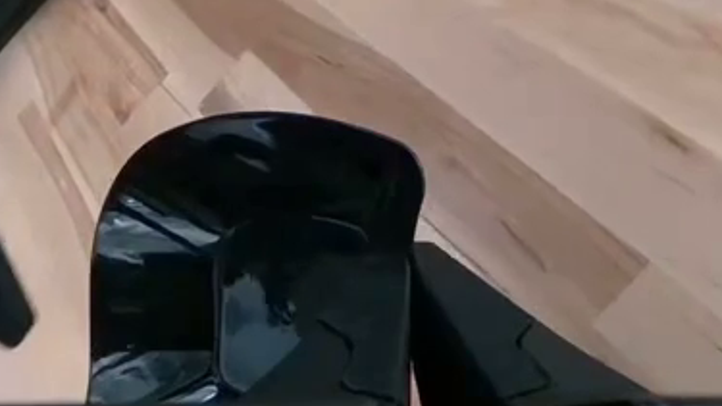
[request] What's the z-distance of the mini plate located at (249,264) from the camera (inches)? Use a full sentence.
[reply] The mini plate located at (249,264) sits 5.0 in from the camera.
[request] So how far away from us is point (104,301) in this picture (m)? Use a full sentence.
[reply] The distance between the lens and point (104,301) is 0.132 m.
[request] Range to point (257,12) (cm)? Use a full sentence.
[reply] Point (257,12) lies at roughly 35.5 cm from the camera.
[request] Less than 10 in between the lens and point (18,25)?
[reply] nope
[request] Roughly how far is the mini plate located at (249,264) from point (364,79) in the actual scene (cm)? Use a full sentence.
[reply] The mini plate located at (249,264) and point (364,79) are 19.0 cm apart.
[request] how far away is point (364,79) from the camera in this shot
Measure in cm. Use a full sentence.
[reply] Along the camera's viewing axis, point (364,79) is 30.1 cm out.
